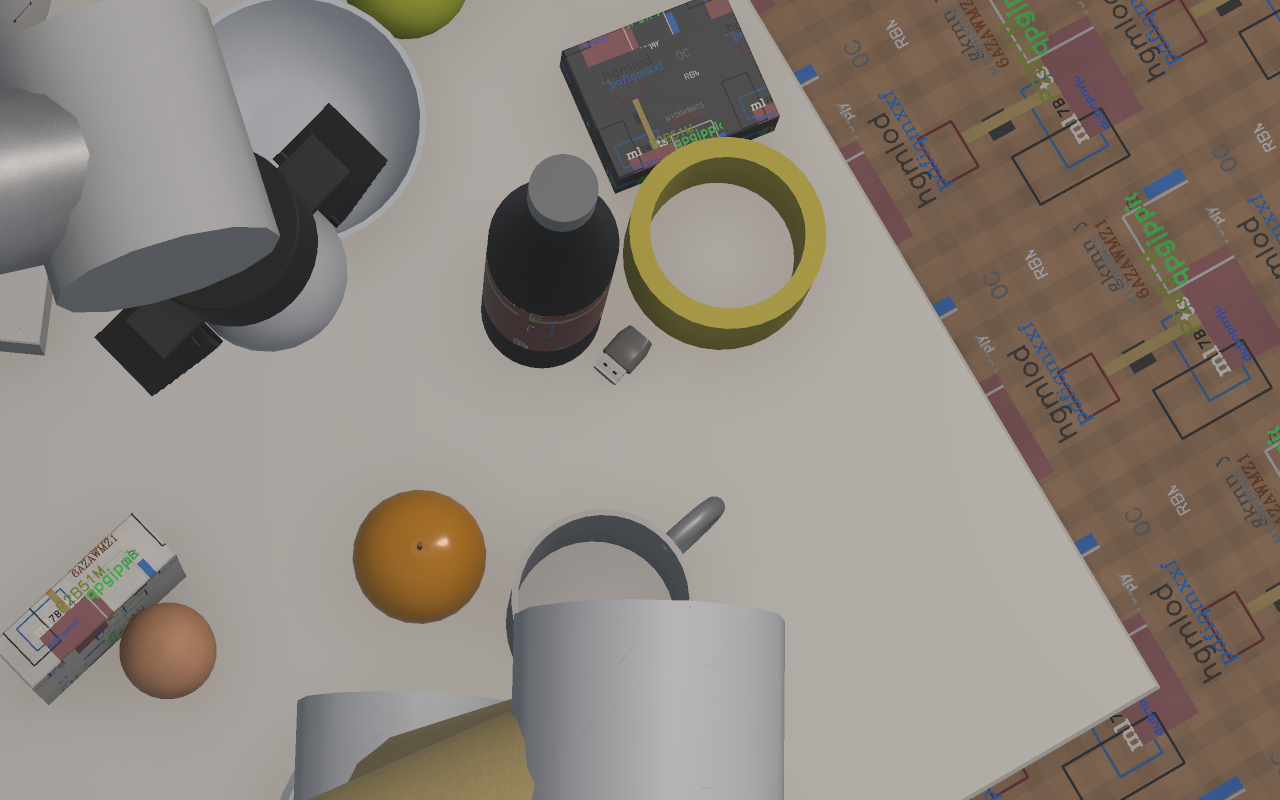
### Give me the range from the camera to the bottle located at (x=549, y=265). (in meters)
1.42 m from the camera.

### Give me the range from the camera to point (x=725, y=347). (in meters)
1.59 m from the camera.

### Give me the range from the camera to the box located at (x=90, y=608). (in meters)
1.47 m from the camera.

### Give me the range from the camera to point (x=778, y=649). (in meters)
1.07 m from the camera.

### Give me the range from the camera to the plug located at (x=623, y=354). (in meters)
1.58 m from the camera.

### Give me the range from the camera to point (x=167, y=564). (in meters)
1.48 m from the camera.

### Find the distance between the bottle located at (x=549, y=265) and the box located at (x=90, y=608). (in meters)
It comes to 0.27 m.

